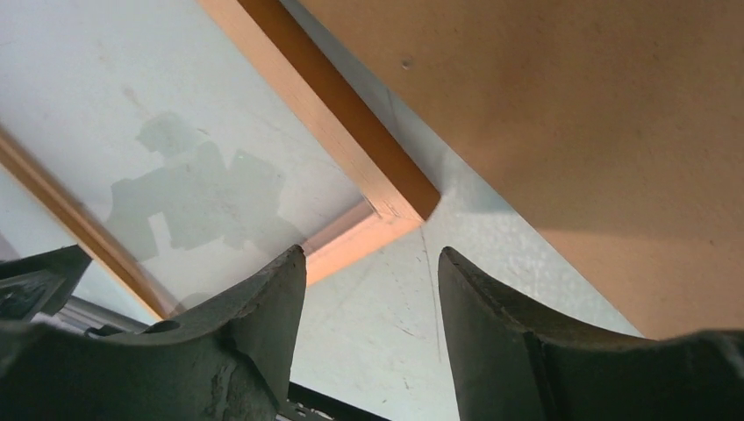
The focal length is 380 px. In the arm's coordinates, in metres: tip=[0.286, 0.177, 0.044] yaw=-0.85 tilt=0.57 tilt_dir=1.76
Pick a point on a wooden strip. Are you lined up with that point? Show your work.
Wooden strip: pixel (96, 241)
Going straight down, the gripper lands at: (388, 232)
Offset right in the picture ≈ -0.311 m
Offset up in the picture ≈ -0.133 m
Picture right, in the arm's axes = (cos(yaw), sin(yaw)) = (cos(-0.85), sin(-0.85)) = (0.660, -0.751)
Picture up, in the arm's axes = (-sin(yaw), cos(yaw)) = (0.751, 0.660)
Move = offset right * picture right + offset up * picture up = -0.311 * (0.660, -0.751) + (-0.133) * (0.751, 0.660) = (-0.305, 0.146) m
Goal = tip + move = (0.286, 0.177) + (-0.305, 0.146) = (-0.019, 0.323) m
Distance to move = sqrt((-0.305)^2 + 0.146^2) = 0.338 m
Lined up (within 0.02 m)? 0.338 >= 0.02, so no
